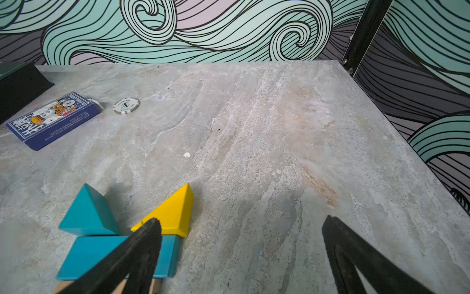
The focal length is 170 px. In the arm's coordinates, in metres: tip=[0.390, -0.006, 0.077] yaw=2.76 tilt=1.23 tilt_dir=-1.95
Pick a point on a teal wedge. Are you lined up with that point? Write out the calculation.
Teal wedge: at (87, 214)
Going straight down, the gripper lands at: (239, 265)
Gap right in the image ≈ -0.133 m
Gap up in the image ≈ 0.028 m
Image right, in the arm's axes = (cos(yaw), sin(yaw)) = (cos(2.76), sin(2.76)) = (-0.928, 0.372)
Image up, in the arm's axes = (-sin(yaw), cos(yaw)) = (-0.372, -0.928)
Move = gap right × image right + gap up × image up = -0.133 × (-0.928, 0.372) + 0.028 × (-0.372, -0.928) = (0.113, -0.075) m
Target = tip + move = (0.390, -0.006) + (0.113, -0.075) = (0.503, -0.081) m
Length of the move = √(0.113² + (-0.075)²) = 0.136 m
Lined up (within 0.02 m)? 0.136 ≥ 0.02, so no
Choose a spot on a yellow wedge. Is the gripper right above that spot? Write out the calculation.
Yellow wedge: at (172, 216)
Going straight down, the gripper lands at: (239, 265)
Gap right in the image ≈ -0.059 m
Gap up in the image ≈ 0.029 m
Image right, in the arm's axes = (cos(yaw), sin(yaw)) = (cos(2.76), sin(2.76)) = (-0.928, 0.372)
Image up, in the arm's axes = (-sin(yaw), cos(yaw)) = (-0.372, -0.928)
Move = gap right × image right + gap up × image up = -0.059 × (-0.928, 0.372) + 0.029 × (-0.372, -0.928) = (0.044, -0.049) m
Target = tip + move = (0.390, -0.006) + (0.044, -0.049) = (0.434, -0.055) m
Length of the move = √(0.044² + (-0.049)²) = 0.066 m
Lined up (within 0.02 m)? 0.066 ≥ 0.02, so no
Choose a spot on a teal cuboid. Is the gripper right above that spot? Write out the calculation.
Teal cuboid: at (86, 254)
Going straight down, the gripper lands at: (239, 265)
Gap right in the image ≈ -0.124 m
Gap up in the image ≈ 0.002 m
Image right, in the arm's axes = (cos(yaw), sin(yaw)) = (cos(2.76), sin(2.76)) = (-0.928, 0.372)
Image up, in the arm's axes = (-sin(yaw), cos(yaw)) = (-0.372, -0.928)
Move = gap right × image right + gap up × image up = -0.124 × (-0.928, 0.372) + 0.002 × (-0.372, -0.928) = (0.114, -0.048) m
Target = tip + move = (0.390, -0.006) + (0.114, -0.048) = (0.504, -0.054) m
Length of the move = √(0.114² + (-0.048)²) = 0.124 m
Lined up (within 0.02 m)? 0.124 ≥ 0.02, so no
